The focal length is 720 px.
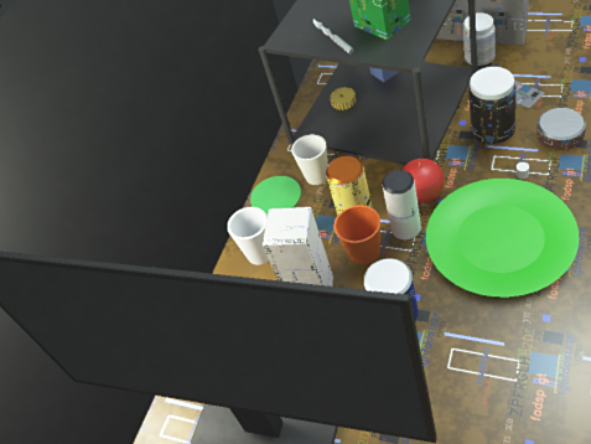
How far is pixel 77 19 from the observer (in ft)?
4.537

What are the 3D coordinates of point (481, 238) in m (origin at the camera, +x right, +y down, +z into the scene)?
(0.320, 0.029, 1.242)

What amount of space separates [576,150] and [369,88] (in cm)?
44.8

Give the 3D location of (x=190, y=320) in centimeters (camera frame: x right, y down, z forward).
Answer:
(-11.9, 11.1, 82.6)

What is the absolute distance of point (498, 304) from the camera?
1161 mm

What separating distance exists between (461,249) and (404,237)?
101 millimetres

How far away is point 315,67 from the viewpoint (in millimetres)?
1637

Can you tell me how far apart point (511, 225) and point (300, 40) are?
49.8cm

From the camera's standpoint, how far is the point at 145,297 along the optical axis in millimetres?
808

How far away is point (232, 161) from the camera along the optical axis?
205.2 cm

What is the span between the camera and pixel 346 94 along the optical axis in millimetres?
1518

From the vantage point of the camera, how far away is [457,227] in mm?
1267

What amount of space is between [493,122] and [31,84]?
838 millimetres

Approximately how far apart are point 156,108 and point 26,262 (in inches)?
35.54

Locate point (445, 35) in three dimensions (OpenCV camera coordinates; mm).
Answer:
(332, -413, 1589)

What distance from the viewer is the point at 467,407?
1069 mm

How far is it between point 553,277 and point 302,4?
0.680 meters

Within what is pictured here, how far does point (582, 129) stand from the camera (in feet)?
4.283
